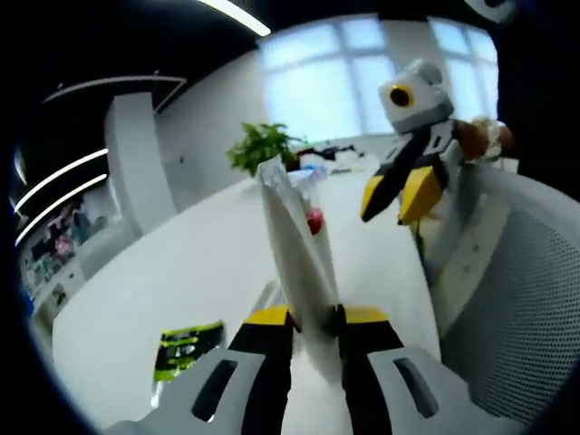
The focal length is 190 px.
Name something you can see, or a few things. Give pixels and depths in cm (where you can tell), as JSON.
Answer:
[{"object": "white tube", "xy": [294, 245], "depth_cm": 7.9}, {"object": "potted plant", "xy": [263, 145], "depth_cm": 92.1}, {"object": "grey mesh chair", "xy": [535, 299]}]

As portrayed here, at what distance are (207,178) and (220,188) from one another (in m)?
0.284

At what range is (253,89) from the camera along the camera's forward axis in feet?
6.295

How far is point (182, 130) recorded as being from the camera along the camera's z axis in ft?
7.464

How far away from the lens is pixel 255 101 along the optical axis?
1986 millimetres

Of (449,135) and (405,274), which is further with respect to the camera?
(405,274)

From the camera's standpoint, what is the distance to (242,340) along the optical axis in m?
0.071

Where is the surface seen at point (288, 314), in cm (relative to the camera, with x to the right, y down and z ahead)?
(-1.2, 5.1, 10.1)

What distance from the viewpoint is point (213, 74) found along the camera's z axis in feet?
6.103

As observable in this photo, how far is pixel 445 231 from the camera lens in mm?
234

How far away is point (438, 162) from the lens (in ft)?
0.395

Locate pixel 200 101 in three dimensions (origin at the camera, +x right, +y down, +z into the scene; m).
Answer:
(-1.573, -1.762, 2.056)

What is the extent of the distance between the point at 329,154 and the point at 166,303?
49.78 inches

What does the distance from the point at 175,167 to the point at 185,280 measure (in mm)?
3146

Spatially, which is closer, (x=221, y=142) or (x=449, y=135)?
(x=449, y=135)

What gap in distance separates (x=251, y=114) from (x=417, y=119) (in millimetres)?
2432

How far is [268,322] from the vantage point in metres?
0.090

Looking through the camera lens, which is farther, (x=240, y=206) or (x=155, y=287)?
(x=240, y=206)
